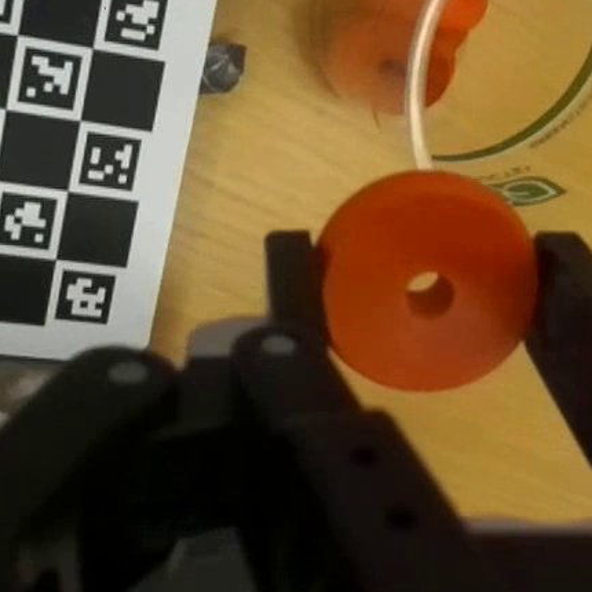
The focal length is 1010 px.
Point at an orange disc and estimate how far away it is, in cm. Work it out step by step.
Position in the image: (426, 247)
Endpoints: (423, 173), (435, 389)
Size in the image = sqrt((435 - 423)^2 + (389 - 173)^2) = 216 px
True size: about 3.4 cm
Distance = focal length * true size / size in the image = 1010 * 3.4 / 216 = 15.9 cm
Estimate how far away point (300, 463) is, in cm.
9.5
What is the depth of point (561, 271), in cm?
15.4
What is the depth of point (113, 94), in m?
0.271
